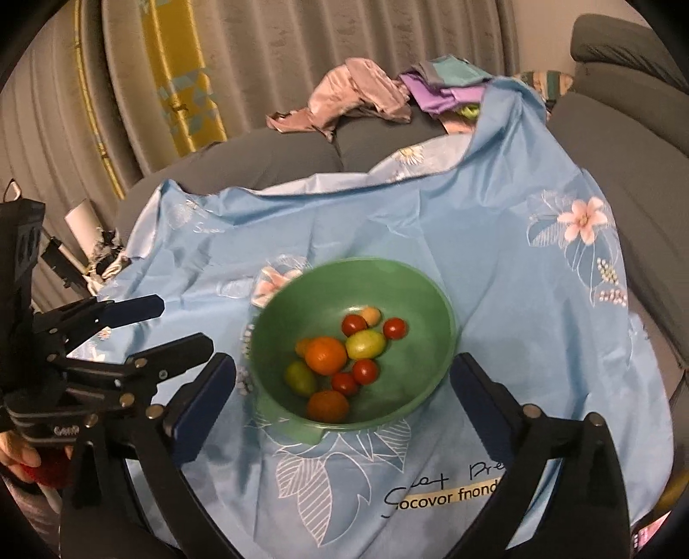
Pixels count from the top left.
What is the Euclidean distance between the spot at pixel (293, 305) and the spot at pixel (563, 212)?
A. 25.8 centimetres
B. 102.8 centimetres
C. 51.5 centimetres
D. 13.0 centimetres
C
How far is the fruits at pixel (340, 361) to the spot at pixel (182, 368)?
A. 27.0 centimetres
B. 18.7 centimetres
B
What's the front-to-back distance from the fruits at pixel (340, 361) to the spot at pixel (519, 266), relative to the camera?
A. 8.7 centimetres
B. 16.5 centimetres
A
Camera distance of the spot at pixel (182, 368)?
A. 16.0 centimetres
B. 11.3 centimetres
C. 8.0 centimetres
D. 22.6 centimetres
B
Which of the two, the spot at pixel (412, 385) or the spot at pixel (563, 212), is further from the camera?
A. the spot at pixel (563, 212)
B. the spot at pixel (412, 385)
A
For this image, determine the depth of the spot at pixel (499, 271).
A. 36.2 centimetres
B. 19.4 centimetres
A
